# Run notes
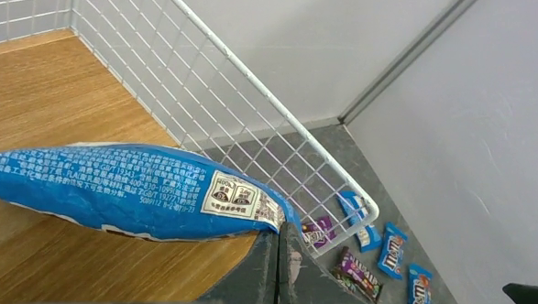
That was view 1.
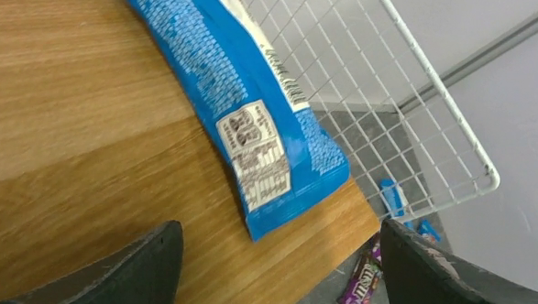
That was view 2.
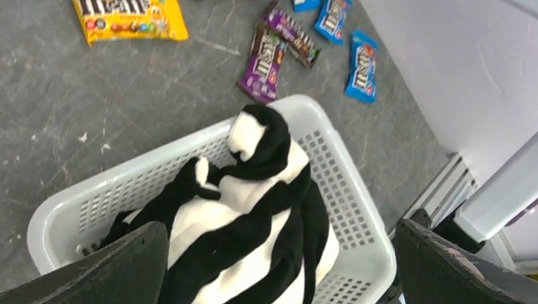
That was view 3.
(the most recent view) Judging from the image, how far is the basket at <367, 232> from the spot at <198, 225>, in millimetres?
237mm.
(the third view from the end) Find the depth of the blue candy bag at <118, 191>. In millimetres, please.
128mm.
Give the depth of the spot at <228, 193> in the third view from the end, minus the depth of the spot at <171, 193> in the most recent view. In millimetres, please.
-238mm.
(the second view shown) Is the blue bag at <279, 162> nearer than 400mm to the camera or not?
Yes.
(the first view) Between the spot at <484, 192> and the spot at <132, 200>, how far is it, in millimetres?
864mm.
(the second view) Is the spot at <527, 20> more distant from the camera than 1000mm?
No.
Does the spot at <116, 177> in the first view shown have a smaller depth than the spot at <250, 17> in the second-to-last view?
Yes.
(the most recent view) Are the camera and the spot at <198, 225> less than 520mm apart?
Yes.
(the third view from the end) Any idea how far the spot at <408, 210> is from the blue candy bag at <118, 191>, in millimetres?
922mm.
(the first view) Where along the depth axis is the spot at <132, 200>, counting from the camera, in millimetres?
128mm.
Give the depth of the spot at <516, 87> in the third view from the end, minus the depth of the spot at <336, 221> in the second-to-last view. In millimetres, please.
553mm.
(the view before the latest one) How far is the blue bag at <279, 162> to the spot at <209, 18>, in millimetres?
71mm.
